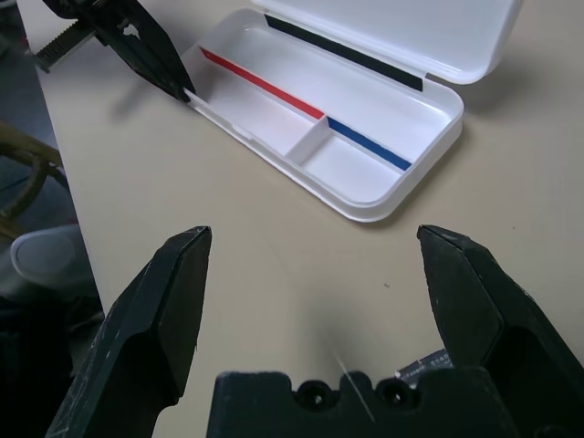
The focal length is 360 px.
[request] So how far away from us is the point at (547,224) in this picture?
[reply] 0.167 metres
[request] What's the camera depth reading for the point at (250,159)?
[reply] 0.228 metres
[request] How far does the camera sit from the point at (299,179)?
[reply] 0.208 metres
